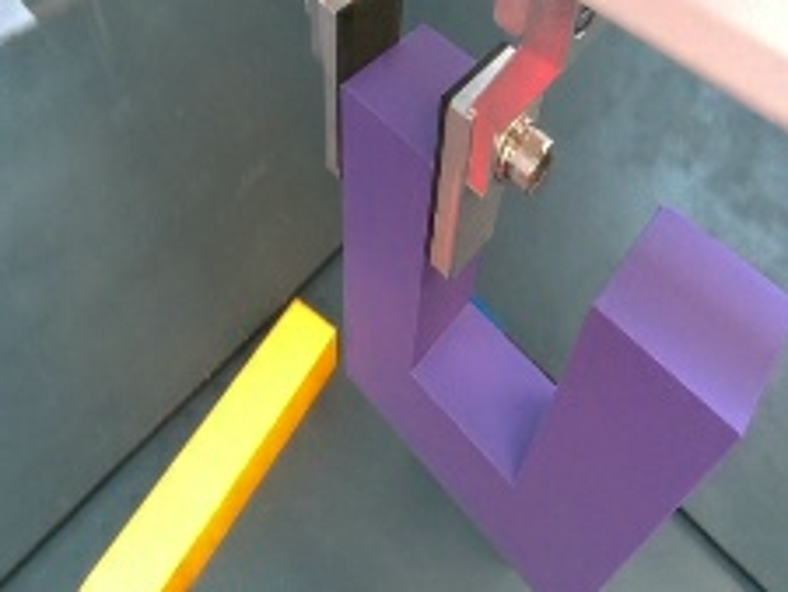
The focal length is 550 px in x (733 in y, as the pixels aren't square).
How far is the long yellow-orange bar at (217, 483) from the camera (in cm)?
34.0
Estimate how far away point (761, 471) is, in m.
0.361
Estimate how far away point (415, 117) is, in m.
0.140
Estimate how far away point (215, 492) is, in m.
0.339
